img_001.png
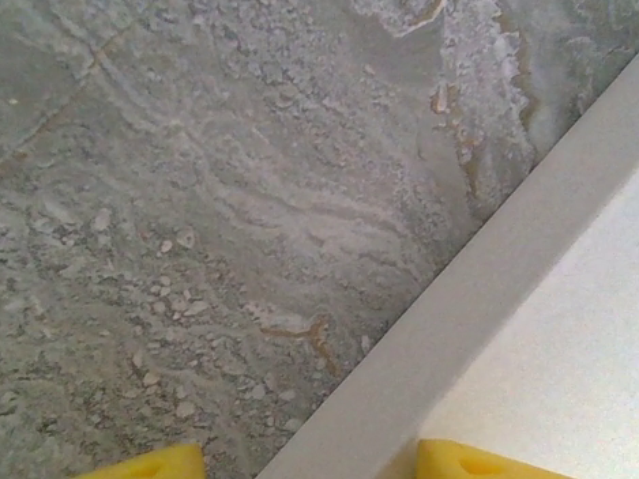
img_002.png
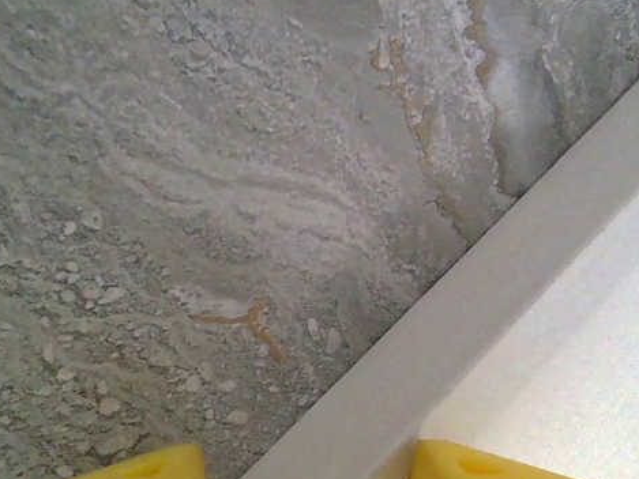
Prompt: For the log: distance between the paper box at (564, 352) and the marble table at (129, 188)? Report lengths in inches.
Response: 3.3 inches.

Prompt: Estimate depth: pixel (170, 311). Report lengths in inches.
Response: 3.5 inches.

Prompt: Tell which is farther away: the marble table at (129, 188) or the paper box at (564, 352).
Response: The paper box.

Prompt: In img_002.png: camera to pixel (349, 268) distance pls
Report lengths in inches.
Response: 4.2 inches.

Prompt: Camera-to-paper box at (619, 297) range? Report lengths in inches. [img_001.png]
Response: 4.2 inches.

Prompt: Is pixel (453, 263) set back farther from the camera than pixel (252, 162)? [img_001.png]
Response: Yes.

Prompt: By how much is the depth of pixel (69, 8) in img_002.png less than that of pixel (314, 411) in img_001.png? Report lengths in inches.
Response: 1.5 inches.

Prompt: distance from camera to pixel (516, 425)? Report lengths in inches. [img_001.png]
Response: 4.0 inches.

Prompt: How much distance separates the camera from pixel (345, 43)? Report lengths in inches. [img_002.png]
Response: 3.7 inches.

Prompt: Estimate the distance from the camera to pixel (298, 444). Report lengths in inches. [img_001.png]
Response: 4.1 inches.

